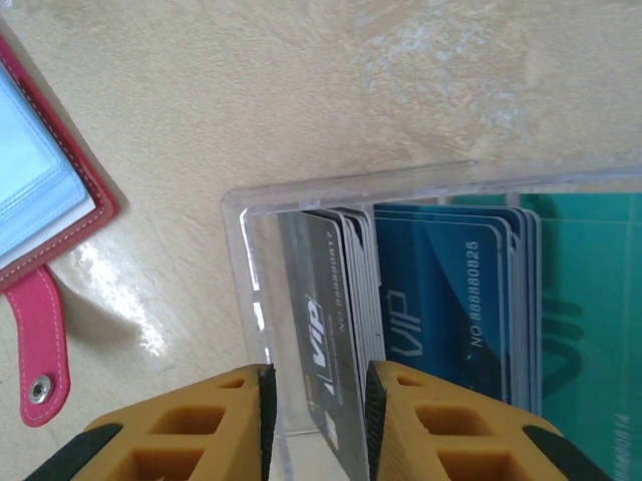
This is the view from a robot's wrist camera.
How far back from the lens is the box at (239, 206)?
15.1 cm
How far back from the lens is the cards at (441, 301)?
10.4 cm
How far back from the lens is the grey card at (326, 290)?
10.8 cm
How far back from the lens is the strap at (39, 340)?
15.1 cm
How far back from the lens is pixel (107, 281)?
15.9 cm
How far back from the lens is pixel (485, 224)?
9.0 cm
